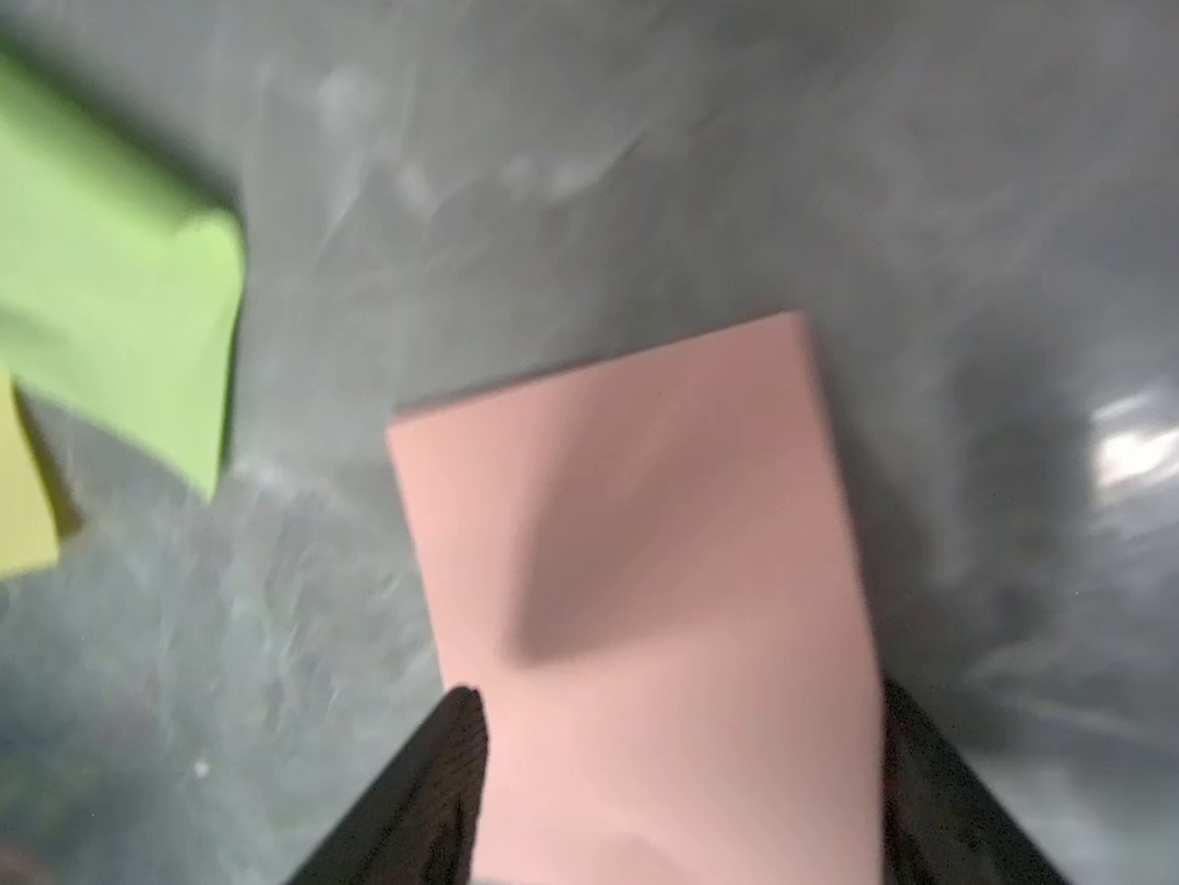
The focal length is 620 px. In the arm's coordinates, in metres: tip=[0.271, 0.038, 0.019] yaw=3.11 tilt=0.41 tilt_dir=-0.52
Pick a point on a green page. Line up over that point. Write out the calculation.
Green page: at (114, 262)
Spot straight below the gripper: (673, 682)
Gap right in the picture ≈ -0.123 m
Gap up in the picture ≈ 0.059 m
Picture right, in the arm's axes = (cos(yaw), sin(yaw)) = (cos(3.11), sin(3.11)) = (-1.000, 0.032)
Picture up, in the arm's axes = (-sin(yaw), cos(yaw)) = (-0.032, -1.000)
Move = gap right × picture right + gap up × picture up = -0.123 × (-1.000, 0.032) + 0.059 × (-0.032, -1.000) = (0.121, -0.063) m
Target = tip + move = (0.271, 0.038) + (0.121, -0.063) = (0.392, -0.025) m
Distance to move = √(0.121² + (-0.063)²) = 0.136 m
Lined up already (within 0.02 m)? 0.136 ≥ 0.02, so no
